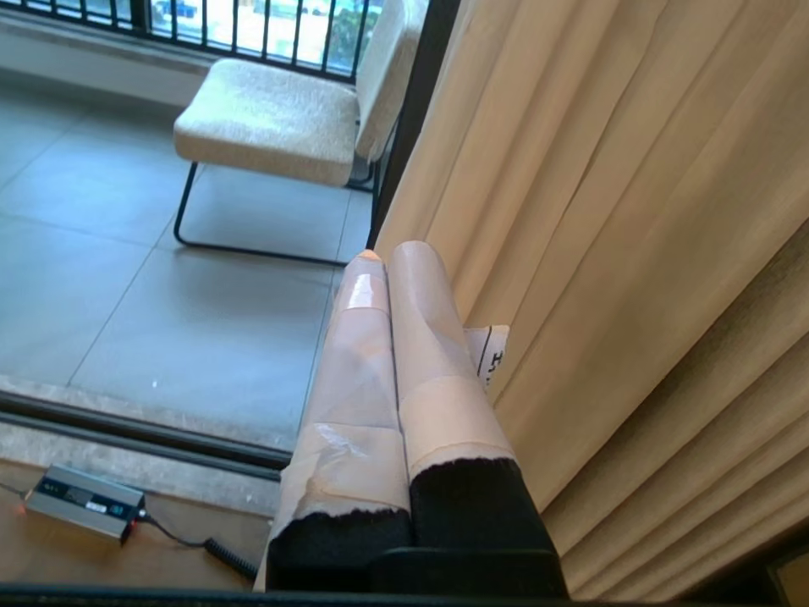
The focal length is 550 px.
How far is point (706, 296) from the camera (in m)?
0.431
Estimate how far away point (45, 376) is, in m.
1.385
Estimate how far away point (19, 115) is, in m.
2.114
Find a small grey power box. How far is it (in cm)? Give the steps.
Position in the image: (82, 499)
Edge pixels: (36, 484), (135, 518)
Apparent size = √((135 − 36)² + (518 − 484)²) = 105 px
Actual size ≈ 21.6 cm
Distance = focal length × actual size / apparent size = 550 × 21.6 / 105 = 113.1 cm
